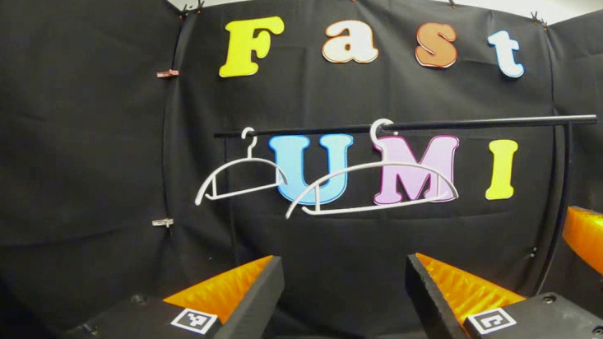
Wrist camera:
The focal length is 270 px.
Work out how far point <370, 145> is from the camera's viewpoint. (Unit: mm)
993 mm
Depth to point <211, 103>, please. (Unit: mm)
1091 mm
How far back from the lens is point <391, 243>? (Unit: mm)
988 mm
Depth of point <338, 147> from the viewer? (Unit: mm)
1012 mm
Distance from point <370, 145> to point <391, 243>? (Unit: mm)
463 mm
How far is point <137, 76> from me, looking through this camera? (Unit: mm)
901 mm
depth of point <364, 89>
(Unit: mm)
998 mm
